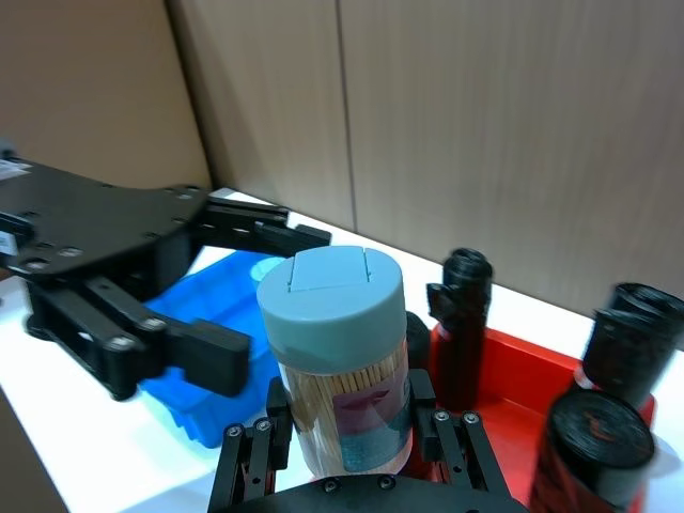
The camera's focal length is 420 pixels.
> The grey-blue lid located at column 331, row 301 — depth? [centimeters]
around 12.0 centimeters
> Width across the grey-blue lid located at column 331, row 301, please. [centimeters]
around 4.2 centimeters
